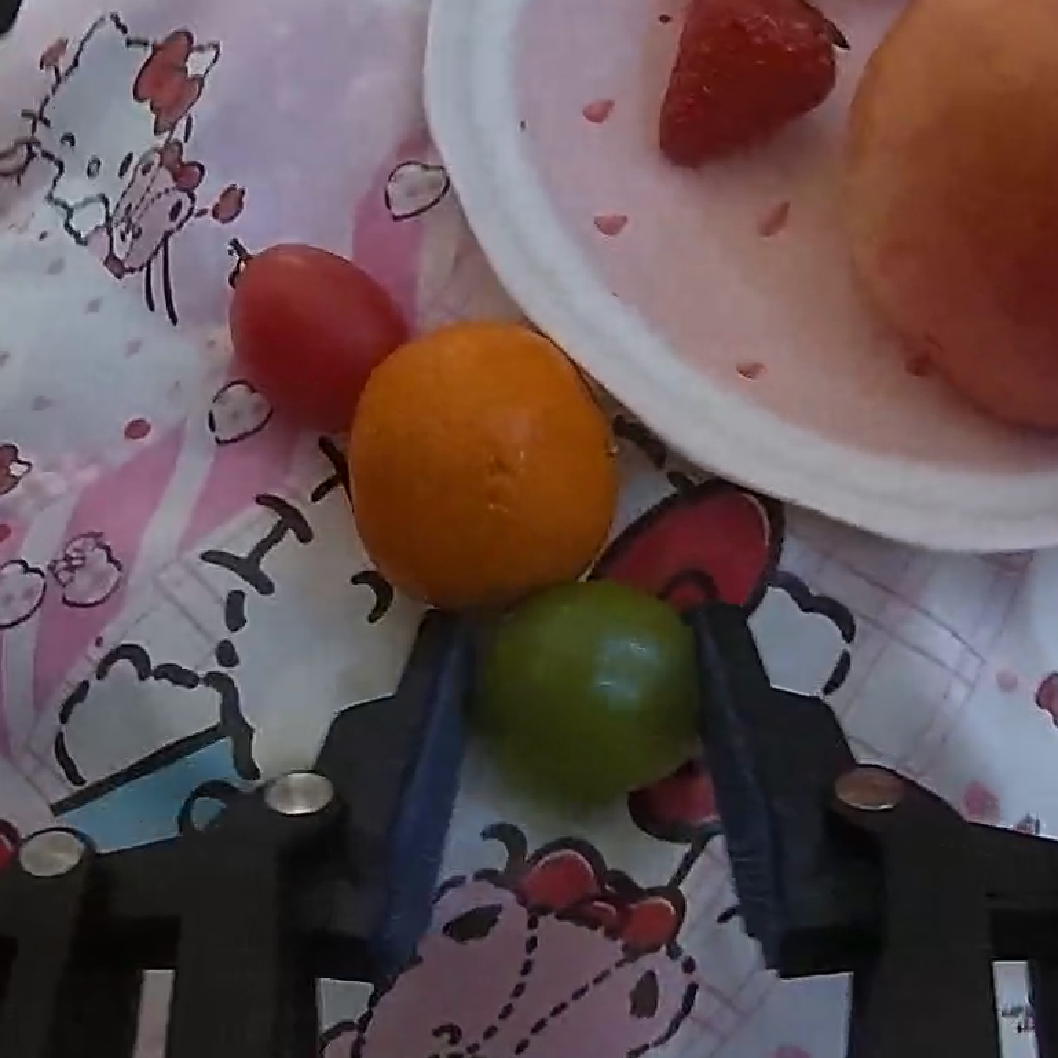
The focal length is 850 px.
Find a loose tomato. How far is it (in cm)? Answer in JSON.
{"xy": [312, 328], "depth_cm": 13.3}
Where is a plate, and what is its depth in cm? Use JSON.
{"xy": [893, 515], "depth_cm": 11.8}
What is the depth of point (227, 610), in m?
0.126
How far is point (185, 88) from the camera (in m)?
0.163
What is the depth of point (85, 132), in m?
0.167
